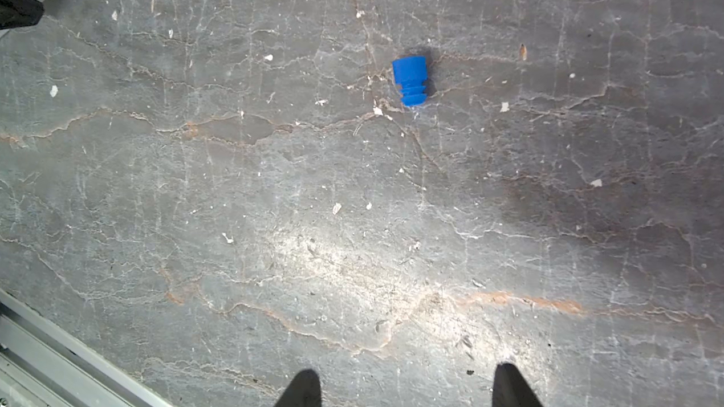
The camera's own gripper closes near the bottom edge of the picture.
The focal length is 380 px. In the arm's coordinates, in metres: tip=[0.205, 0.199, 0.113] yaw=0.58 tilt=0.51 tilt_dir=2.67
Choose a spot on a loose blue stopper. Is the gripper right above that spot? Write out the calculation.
Loose blue stopper: at (409, 83)
Spot straight below the gripper: (459, 283)
Gap right in the picture ≈ -0.022 m
Gap up in the picture ≈ 0.094 m
Picture right, in the arm's axes = (cos(yaw), sin(yaw)) = (cos(0.58), sin(0.58)) = (0.836, 0.548)
Picture up, in the arm's axes = (-sin(yaw), cos(yaw)) = (-0.548, 0.836)
Move = gap right * picture right + gap up * picture up = -0.022 * (0.836, 0.548) + 0.094 * (-0.548, 0.836) = (-0.070, 0.067) m
Goal = tip + move = (0.205, 0.199) + (-0.070, 0.067) = (0.135, 0.266) m
Distance to move = sqrt((-0.070)^2 + 0.067^2) = 0.097 m
Lined up (within 0.02 m)? 0.097 >= 0.02, so no
